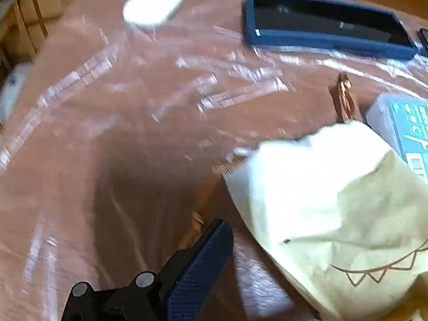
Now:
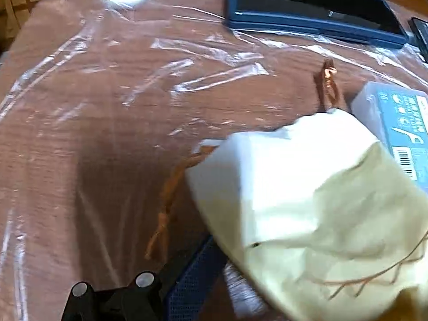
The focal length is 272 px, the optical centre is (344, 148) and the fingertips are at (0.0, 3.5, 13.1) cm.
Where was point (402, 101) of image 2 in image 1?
[414, 111]
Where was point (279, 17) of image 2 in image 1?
[295, 34]
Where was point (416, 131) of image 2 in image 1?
[427, 138]
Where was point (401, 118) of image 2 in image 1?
[412, 126]
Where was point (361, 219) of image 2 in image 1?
[379, 216]
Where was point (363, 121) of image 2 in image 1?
[377, 130]
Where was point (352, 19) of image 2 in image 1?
[363, 32]
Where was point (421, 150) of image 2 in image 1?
out of view
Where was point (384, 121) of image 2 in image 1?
[397, 129]
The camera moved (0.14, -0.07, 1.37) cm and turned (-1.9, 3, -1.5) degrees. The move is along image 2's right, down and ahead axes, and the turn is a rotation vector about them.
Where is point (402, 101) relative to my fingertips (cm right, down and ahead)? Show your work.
Same point in image 1: (414, 111)
Lens distortion: small
Corrected for the turn = (414, 111) rotated by (1.9, -3, 1.5) degrees = (400, 104)
Parallax in y = 104 - 101 = 3 px, too small to triangulate
Depth: about 17.6 cm
Right of the camera: about 3.9 cm
Down from the camera: about -3.1 cm
From the fingertips = (right, down, depth) - fingertips = (3.9, -3.1, 17.6) - (0.0, 3.5, 13.1) = (3.9, -6.6, 4.5) cm
Between the fingers? no
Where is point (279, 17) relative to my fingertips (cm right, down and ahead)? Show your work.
Same point in image 1: (295, 34)
Lens distortion: too large to triangulate
Depth: about 17.2 cm
Right of the camera: about -4.6 cm
Down from the camera: about -9.2 cm
From the fingertips = (right, down, depth) - fingertips = (-4.6, -9.2, 17.2) - (0.0, 3.5, 13.1) = (-4.6, -12.7, 4.1) cm
Between the fingers? no
